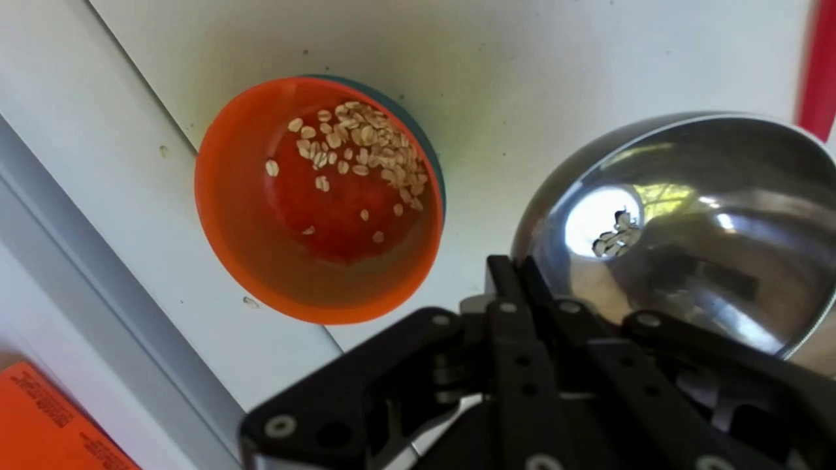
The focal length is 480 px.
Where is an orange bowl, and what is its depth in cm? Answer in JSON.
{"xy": [323, 289], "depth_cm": 25.4}
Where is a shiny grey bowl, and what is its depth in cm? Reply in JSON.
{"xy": [712, 183], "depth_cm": 17.8}
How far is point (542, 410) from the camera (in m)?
0.08
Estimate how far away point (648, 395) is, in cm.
8.7
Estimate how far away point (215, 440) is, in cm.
38.2
